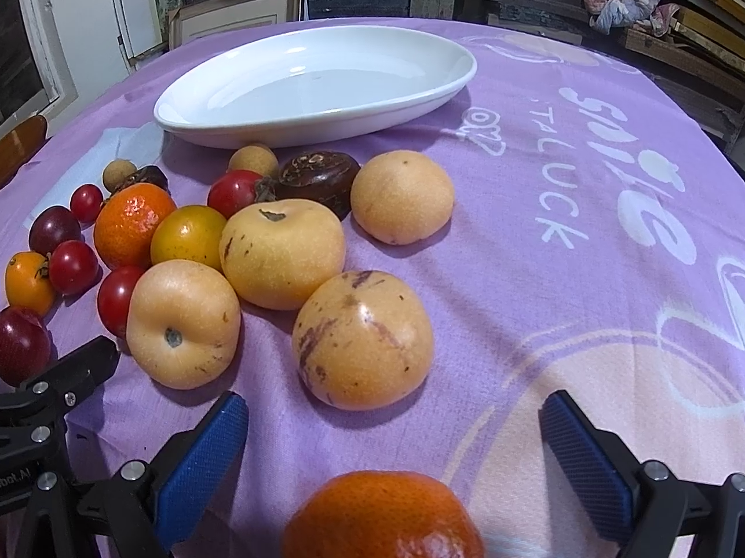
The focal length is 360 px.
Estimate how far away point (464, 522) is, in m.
0.068
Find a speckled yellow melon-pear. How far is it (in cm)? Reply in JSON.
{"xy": [362, 340], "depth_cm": 9.4}
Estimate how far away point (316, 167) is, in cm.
15.6
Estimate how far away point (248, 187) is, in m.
0.144
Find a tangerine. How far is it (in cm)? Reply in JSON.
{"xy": [383, 555], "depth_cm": 5.6}
